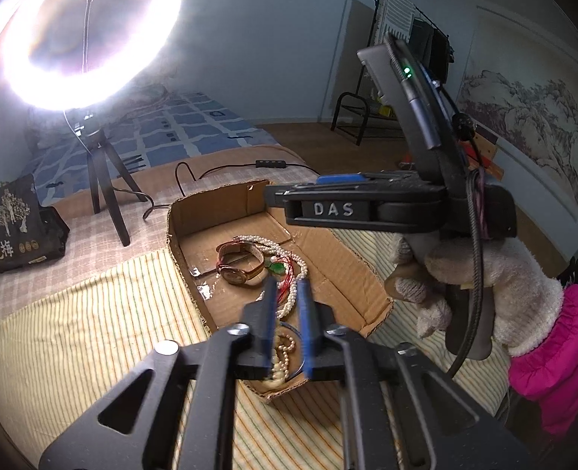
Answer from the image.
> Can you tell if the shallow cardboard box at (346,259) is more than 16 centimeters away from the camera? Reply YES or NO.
YES
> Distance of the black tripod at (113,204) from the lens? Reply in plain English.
Looks like 27.5 centimeters.
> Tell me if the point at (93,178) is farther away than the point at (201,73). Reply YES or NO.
NO
